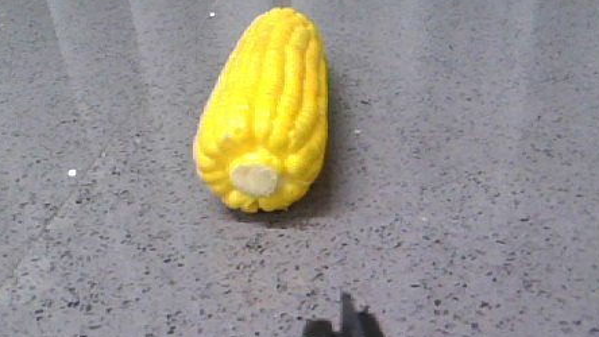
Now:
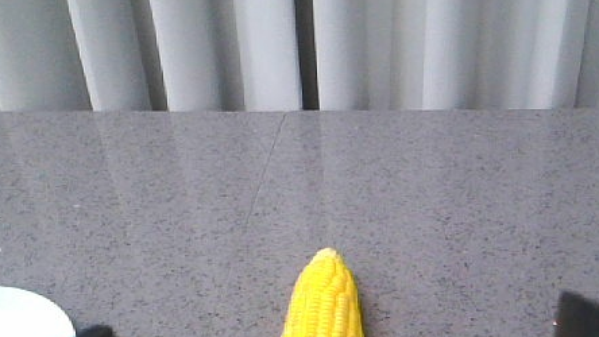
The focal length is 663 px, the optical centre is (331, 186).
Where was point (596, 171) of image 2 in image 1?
out of view
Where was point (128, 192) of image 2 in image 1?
[64, 5]
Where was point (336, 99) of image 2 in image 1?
out of view
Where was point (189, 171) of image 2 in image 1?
out of view
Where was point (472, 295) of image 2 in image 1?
[458, 67]
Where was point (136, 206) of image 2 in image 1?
[71, 14]
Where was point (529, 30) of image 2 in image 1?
out of view
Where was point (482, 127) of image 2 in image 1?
out of view
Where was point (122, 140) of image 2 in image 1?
out of view
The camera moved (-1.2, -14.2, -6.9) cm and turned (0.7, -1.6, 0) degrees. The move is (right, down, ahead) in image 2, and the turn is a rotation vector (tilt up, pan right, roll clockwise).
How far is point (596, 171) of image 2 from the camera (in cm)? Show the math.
Same point in image 1: out of view, so can't triangulate
Estimated depth ≈ 59.5 cm
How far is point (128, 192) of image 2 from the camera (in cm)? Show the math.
Same point in image 1: (64, 5)
Lens distortion: small
With the camera's turn undone = (64, 5) rotated by (-0.7, 1.6, 0) degrees = (86, 16)
Shift in y = 16 − 192 = -176 px
Pixels from centre = 16 − 186 = -170 px
Depth = (focal length × move down − pixels from centre × move ahead) ÷ shift = (663 × (-14.2) − (-170) × (-6.9)) ÷ (-176) = (-9414.6 − 1173) ÷ (-176) = -10587.6 ÷ (-176) = 60.2 cm
